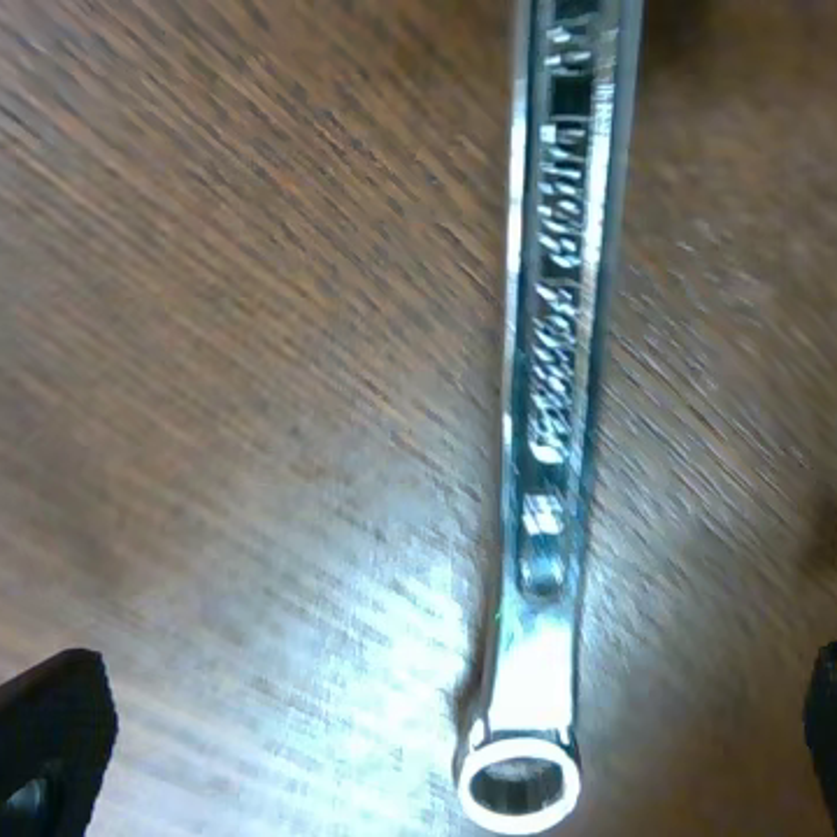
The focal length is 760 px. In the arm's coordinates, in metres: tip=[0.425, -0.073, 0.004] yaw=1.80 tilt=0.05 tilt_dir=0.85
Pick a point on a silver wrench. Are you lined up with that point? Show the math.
Silver wrench: at (573, 33)
Going straight down, the gripper lands at: (455, 612)
Error right in the image ≈ 0.010 m
Error up in the image ≈ 0.074 m
Image right, in the arm's axes = (cos(yaw), sin(yaw)) = (cos(1.80), sin(1.80)) = (-0.227, 0.974)
Image up, in the arm's axes = (-sin(yaw), cos(yaw)) = (-0.974, -0.227)
Move = error right · image right + error up · image up = 0.010 · (-0.227, 0.974) + 0.074 · (-0.974, -0.227) = (-0.074, -0.007) m
New position = tip + move = (0.425, -0.073) + (-0.074, -0.007) = (0.351, -0.080) m
Distance to move = √((-0.074)² + (-0.007)²) = 0.074 m
Lined up (within 0.02 m)? 0.074 ≥ 0.02, so no
